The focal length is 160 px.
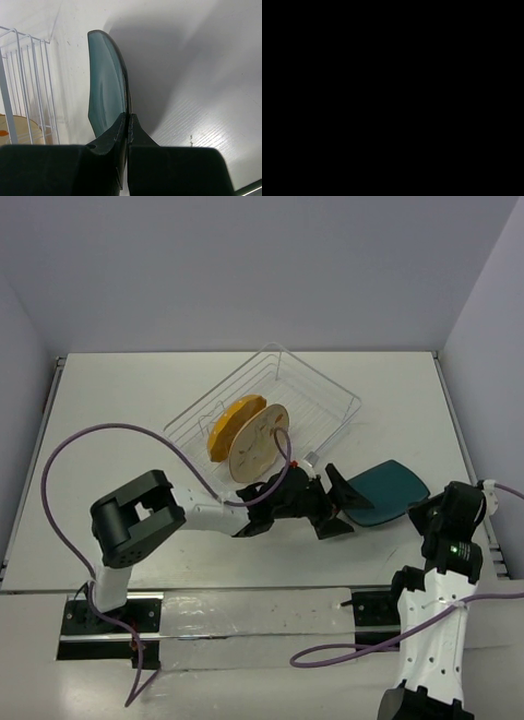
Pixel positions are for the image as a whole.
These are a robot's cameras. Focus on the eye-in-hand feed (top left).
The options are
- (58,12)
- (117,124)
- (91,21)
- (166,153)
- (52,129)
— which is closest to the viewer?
(166,153)

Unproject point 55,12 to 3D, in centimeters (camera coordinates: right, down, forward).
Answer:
(-16.0, -17.3, 32.3)

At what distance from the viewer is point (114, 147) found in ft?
0.24

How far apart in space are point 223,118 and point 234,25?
104mm

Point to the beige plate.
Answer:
(18,130)

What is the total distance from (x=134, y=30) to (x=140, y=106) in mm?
113

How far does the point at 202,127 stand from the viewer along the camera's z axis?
20.4cm

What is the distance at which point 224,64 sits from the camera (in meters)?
0.18

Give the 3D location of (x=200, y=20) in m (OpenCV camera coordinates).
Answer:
(0.078, -0.090, 0.188)

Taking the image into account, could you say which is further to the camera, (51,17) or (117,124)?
(51,17)

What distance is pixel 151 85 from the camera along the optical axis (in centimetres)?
23.3

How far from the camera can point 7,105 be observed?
253 mm

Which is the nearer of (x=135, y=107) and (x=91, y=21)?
(x=135, y=107)

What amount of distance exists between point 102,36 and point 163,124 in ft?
0.48

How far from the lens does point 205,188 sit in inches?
1.12

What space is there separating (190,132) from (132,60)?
0.436 feet

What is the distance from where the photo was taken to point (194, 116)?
20.7 cm

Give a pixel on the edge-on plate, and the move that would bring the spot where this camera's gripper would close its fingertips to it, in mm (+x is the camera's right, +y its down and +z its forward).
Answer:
[105,91], offset (-33, -25, 66)

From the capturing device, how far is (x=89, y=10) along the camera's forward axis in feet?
0.90
